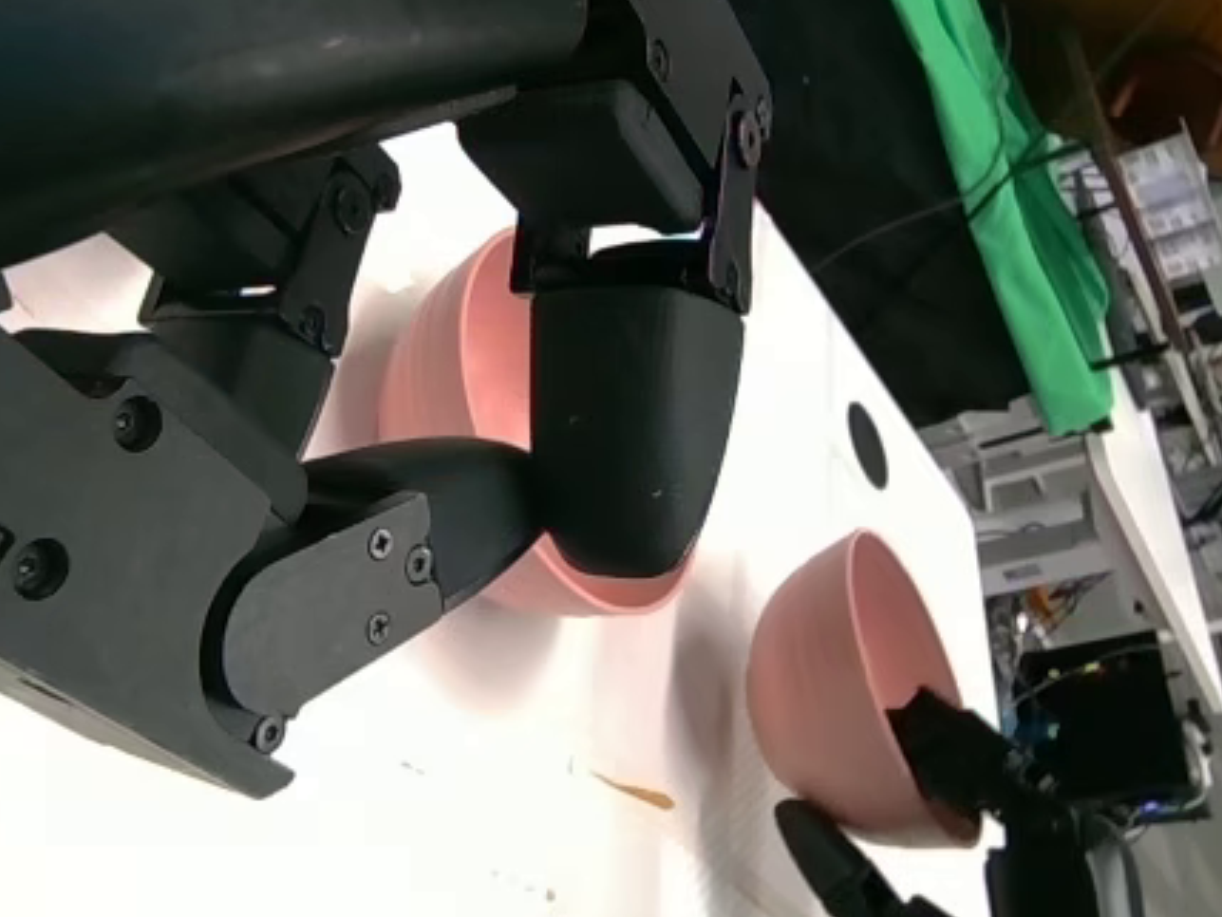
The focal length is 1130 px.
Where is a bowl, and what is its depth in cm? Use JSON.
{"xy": [850, 645], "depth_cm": 38.4}
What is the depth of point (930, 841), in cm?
37.9
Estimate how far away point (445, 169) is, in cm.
41.4
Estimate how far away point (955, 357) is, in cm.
112.4
